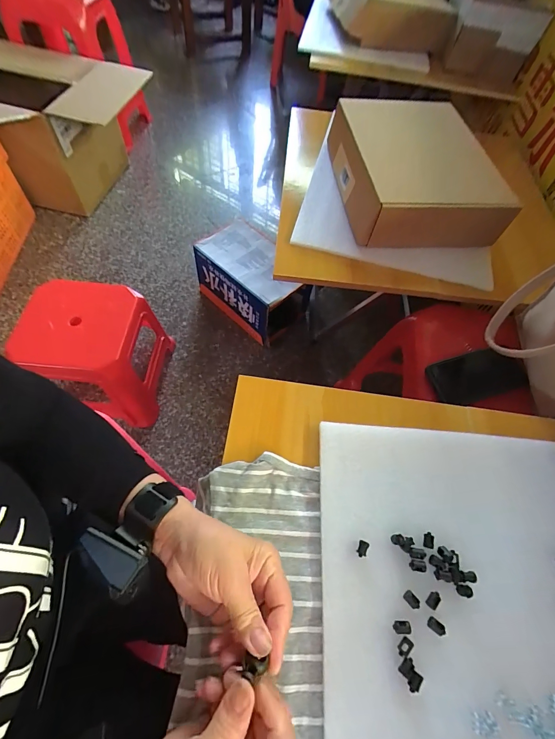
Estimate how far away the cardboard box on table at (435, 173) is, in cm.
66.3
